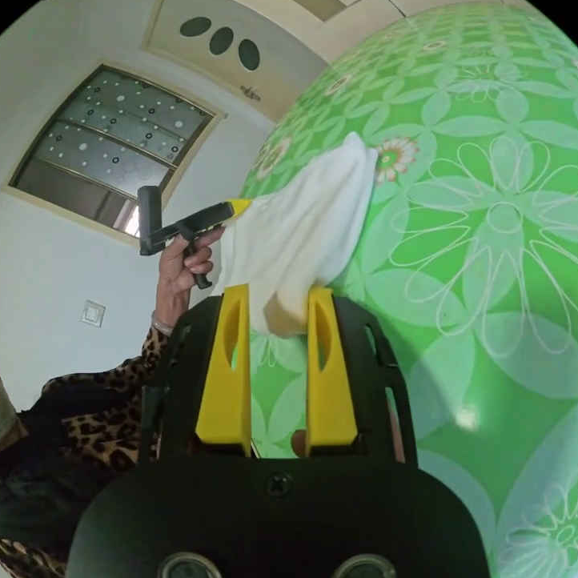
> For this image, determine the depth of the point at x=344, y=136. Answer in a sentence.
The point at x=344, y=136 sits about 9.1 inches away.
> Tell me whether the point at x=407, y=146 is closer to the camera than the point at x=440, y=269. Yes or no?
No
> What is the distance between the camera and the point at x=122, y=195? Tell me briefly.
Depth: 51.7 inches.
> So how far away from us is the point at x=439, y=471 in this picture? Tell me briefly.
About 2.5 inches.
> is the point at x=339, y=379 further away than 1 inch from cam
Yes or no?
Yes
